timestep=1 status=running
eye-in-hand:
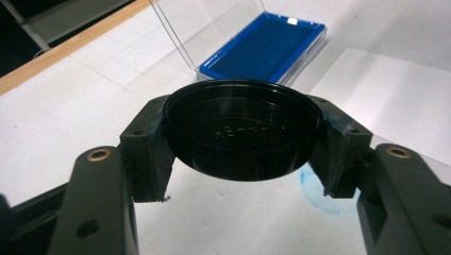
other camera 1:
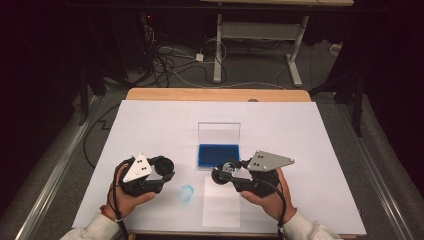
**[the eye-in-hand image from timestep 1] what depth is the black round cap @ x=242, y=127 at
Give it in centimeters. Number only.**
9.3

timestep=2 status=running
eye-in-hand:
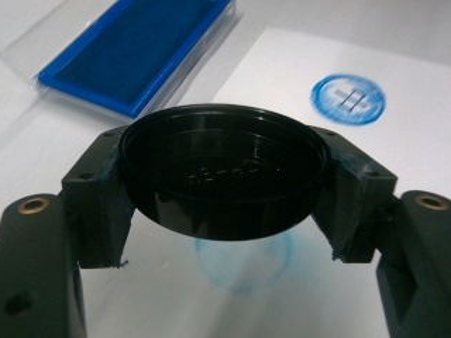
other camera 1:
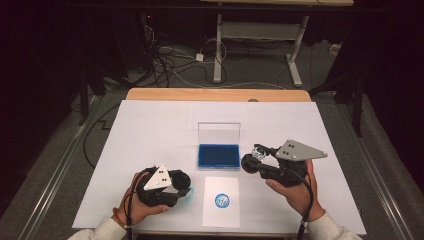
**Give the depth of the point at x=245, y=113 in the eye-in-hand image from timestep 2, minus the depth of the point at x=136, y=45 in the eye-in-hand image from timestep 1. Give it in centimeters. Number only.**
-24.2

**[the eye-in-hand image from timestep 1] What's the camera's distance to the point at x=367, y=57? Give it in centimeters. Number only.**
24.6

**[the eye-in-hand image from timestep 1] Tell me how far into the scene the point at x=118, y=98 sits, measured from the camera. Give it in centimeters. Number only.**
26.6

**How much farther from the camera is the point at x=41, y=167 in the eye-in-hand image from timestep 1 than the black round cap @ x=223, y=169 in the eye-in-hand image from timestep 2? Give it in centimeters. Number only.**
12.8

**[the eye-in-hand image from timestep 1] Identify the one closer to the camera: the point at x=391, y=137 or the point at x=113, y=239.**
point at x=113, y=239

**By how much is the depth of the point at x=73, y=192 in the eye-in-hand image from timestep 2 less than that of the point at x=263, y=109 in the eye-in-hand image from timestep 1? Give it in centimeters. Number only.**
2.4

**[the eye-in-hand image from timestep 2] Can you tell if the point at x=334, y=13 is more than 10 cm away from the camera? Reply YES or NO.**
YES

